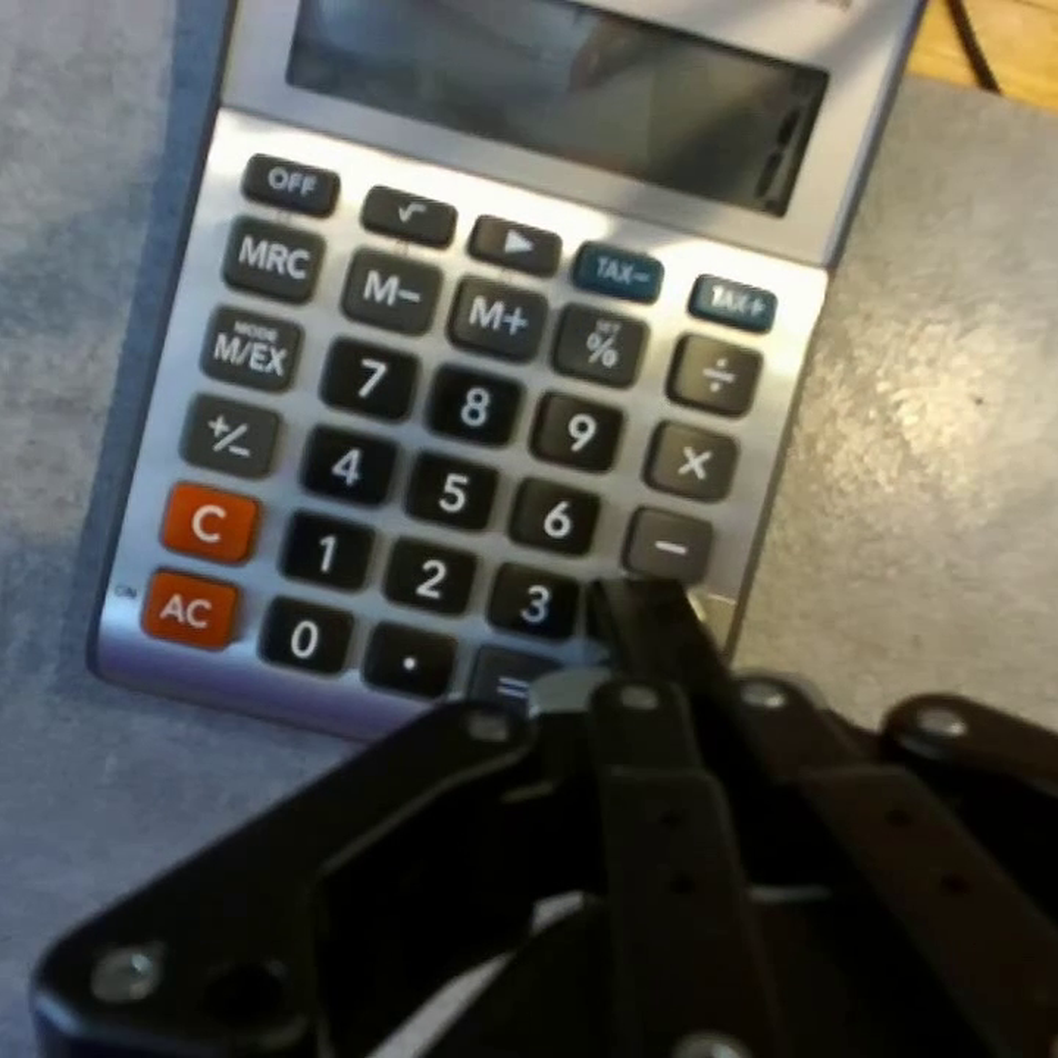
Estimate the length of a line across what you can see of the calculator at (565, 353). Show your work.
Physical size ≈ 10.2 cm
Edge pixels: (178, 255), (794, 411)
Size in pixels = √((794 − 178)² + (411 − 255)²) = 635 px
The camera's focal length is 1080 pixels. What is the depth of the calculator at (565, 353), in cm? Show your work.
Distance from the camera = focal length × physical size ÷ size in pixels = 1080 × 10.2 ÷ 635 = 17.3 cm
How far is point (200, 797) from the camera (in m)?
0.186
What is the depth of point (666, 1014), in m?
0.072
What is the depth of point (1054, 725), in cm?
19.6
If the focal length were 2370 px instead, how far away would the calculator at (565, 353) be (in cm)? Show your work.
Distance from the camera = focal length × physical size ÷ size in pixels = 2370 × 10.2 ÷ 635 = 38.1 cm
